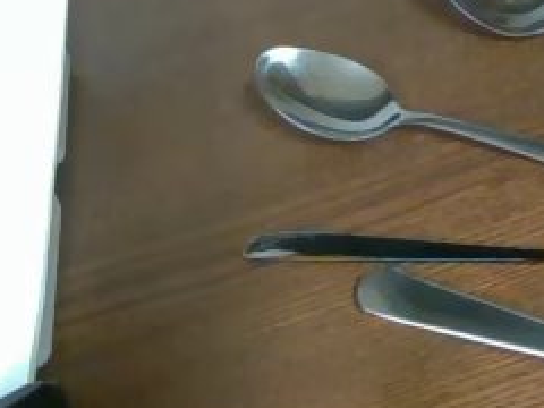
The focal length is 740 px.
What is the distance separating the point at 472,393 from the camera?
220mm

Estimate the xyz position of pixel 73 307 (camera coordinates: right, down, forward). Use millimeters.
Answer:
(-72, 38, 299)

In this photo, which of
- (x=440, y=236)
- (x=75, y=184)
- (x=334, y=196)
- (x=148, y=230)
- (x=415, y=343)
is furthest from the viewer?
(x=75, y=184)

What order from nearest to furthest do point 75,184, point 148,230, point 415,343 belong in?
point 415,343
point 148,230
point 75,184

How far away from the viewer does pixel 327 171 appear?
0.970 ft

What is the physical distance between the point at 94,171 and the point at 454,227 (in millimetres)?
167

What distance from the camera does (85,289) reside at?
0.302 m

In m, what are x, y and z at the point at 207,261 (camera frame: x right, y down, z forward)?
(-0.023, 0.021, 0.288)

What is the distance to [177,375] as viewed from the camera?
263 mm

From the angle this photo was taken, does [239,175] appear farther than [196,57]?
No

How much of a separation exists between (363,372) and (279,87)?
0.129 m

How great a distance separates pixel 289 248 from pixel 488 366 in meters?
0.089

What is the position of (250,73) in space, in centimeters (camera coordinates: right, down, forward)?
(-0.9, -6.1, 35.0)

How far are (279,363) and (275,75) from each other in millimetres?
122

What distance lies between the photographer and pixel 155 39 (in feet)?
1.288

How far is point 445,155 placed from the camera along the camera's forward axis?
0.279m

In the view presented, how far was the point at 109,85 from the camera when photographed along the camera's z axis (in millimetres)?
381

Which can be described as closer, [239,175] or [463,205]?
[463,205]

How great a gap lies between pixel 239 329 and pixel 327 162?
3.00 inches

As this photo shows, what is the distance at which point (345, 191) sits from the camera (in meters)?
0.286

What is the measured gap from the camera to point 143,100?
14.34 inches

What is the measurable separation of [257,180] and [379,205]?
0.183 ft

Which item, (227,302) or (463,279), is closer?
(463,279)
